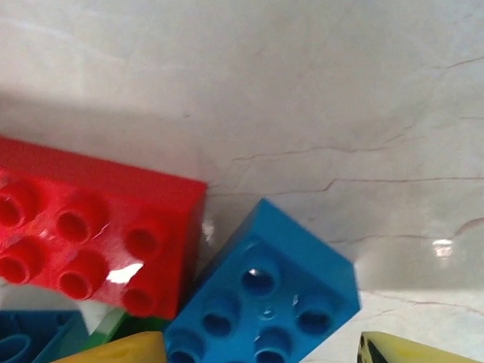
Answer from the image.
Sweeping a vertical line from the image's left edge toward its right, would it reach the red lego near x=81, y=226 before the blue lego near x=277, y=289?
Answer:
yes
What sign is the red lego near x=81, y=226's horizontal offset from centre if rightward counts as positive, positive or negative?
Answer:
negative
